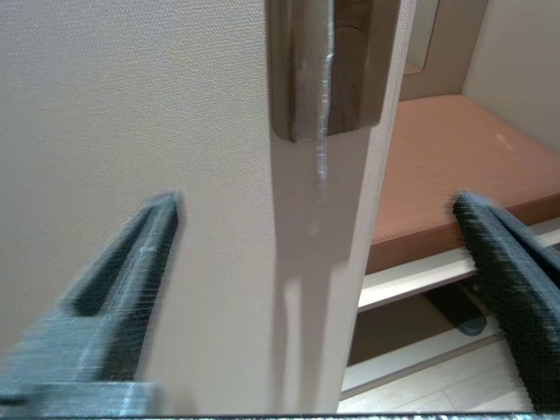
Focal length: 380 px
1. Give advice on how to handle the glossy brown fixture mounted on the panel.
Touch it gently and avoid pulling on it, since it looks smooth and is attached to the panel.
2. Is the surface at (x=219, y=167) farther from the camera than the surface at (x=456, y=293), or is it the other way around?
The surface at (x=456, y=293)
3. What's the camera's distance to the spot @ (x=325, y=87), in cm?
Around 23 centimeters
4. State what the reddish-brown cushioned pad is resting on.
A pale frame
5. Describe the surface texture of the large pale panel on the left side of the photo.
The pale panel has a fine, woven-looking texture.
